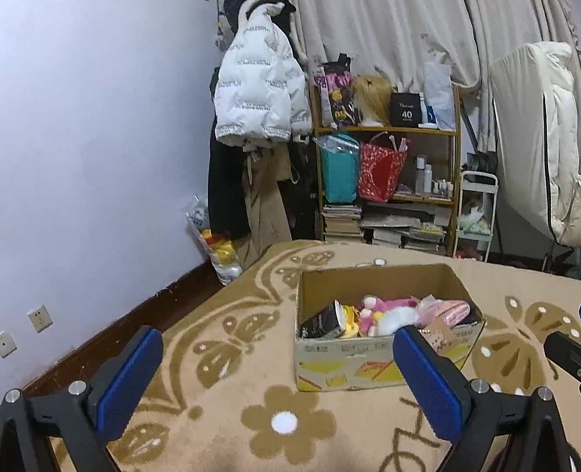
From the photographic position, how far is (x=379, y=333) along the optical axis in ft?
1.052

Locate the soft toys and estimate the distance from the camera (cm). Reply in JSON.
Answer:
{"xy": [389, 312], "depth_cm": 32.8}

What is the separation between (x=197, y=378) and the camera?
1.178ft

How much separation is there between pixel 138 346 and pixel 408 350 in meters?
0.102

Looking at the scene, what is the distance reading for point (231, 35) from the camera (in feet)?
4.215

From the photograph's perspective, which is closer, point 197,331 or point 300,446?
point 300,446

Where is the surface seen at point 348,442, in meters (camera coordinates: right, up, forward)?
(0.072, -0.240, 0.247)

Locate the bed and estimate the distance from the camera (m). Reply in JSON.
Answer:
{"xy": [238, 447], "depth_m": 0.242}

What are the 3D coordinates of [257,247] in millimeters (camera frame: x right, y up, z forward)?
(-171, -60, 1397)

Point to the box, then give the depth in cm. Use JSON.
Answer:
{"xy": [371, 359], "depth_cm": 28.9}

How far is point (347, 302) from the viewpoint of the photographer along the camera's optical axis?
0.426 metres

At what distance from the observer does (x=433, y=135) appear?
48.42 inches

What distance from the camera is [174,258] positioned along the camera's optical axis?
1.295m

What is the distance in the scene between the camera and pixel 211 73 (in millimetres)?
1334

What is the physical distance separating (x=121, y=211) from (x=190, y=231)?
42.0 centimetres

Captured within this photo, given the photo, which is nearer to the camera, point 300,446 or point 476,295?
point 300,446

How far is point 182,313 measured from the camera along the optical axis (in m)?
1.318

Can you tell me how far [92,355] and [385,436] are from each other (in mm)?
1179

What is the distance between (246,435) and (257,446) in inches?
0.81
